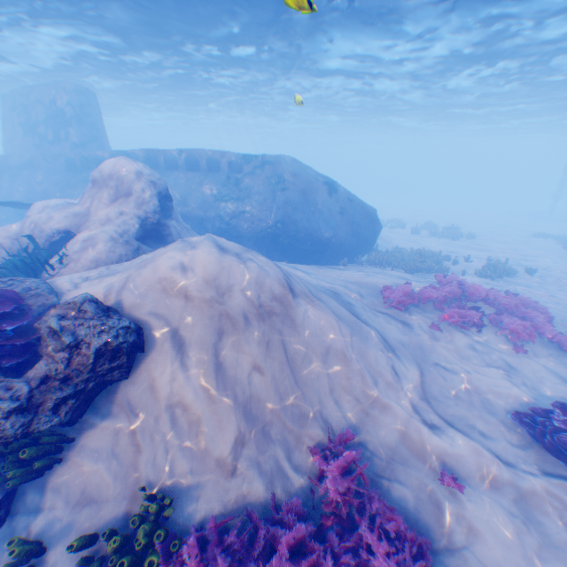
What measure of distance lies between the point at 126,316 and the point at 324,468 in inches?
189

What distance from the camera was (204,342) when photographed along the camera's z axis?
18.1 feet

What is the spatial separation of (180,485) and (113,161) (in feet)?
37.4

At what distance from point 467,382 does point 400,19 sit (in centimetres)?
1680

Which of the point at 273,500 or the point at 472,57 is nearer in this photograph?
the point at 273,500

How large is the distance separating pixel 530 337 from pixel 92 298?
1250cm

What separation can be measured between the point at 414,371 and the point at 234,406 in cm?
504

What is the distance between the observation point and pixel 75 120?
20.3 meters

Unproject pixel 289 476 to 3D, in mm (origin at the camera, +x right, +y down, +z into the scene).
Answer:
(108, 3629, 5340)

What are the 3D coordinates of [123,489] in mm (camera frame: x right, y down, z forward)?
(-2699, 3477, 4785)

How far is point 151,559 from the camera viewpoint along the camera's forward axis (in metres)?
4.05

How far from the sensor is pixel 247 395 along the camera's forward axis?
5.48m

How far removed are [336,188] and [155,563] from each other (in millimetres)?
16352

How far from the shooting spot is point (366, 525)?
4.76m

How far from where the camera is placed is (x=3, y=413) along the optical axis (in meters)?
4.10

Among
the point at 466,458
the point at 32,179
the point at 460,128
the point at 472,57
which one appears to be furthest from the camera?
the point at 460,128

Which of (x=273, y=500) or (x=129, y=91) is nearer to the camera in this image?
(x=273, y=500)

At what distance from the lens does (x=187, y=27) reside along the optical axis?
15.2m

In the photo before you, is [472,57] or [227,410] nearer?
[227,410]

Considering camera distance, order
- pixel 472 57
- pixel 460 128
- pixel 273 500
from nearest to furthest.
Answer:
1. pixel 273 500
2. pixel 472 57
3. pixel 460 128

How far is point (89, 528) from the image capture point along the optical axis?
450 cm

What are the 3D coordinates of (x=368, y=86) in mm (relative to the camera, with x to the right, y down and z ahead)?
(7487, -17263, 24828)

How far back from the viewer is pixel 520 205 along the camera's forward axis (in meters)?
59.4
